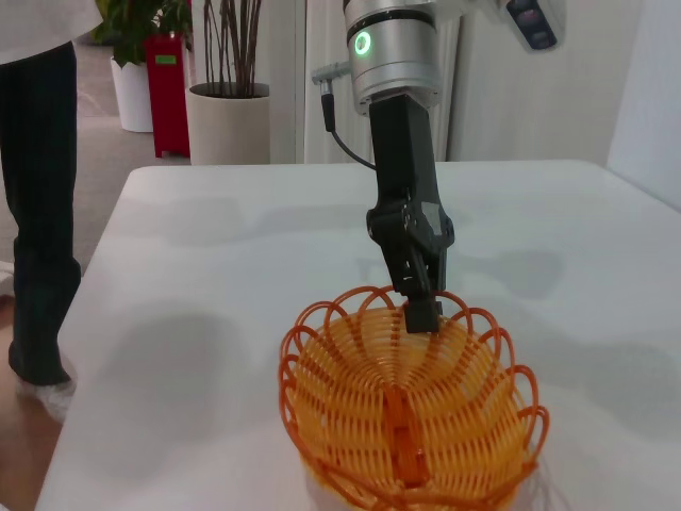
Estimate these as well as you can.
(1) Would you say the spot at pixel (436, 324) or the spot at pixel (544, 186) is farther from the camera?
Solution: The spot at pixel (544, 186)
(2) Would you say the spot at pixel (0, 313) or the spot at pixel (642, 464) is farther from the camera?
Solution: The spot at pixel (0, 313)
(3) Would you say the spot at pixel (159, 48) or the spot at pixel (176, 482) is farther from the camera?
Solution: The spot at pixel (159, 48)
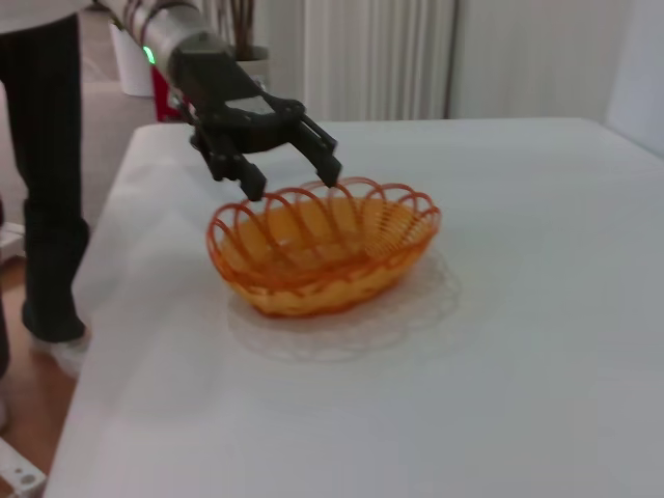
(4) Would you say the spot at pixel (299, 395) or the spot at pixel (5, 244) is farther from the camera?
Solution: The spot at pixel (5, 244)
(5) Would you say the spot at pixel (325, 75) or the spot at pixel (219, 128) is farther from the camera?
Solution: The spot at pixel (325, 75)
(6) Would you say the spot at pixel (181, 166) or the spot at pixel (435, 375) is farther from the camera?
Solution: The spot at pixel (181, 166)
